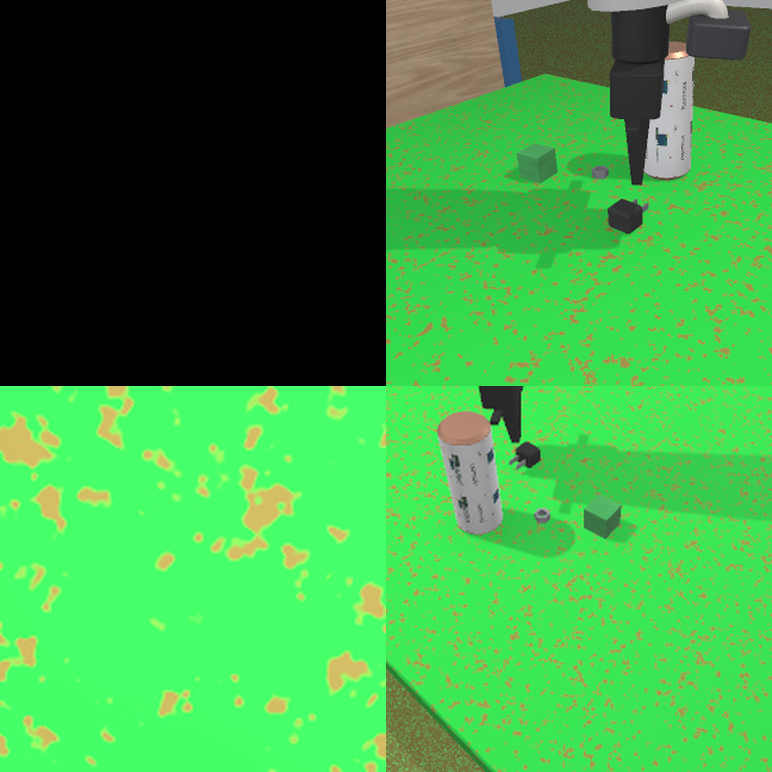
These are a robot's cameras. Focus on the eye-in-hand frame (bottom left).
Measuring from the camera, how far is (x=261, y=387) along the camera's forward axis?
0.156 m

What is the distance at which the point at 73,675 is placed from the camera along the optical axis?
0.156 meters

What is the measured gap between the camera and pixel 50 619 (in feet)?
0.510

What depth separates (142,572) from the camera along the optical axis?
0.511 feet
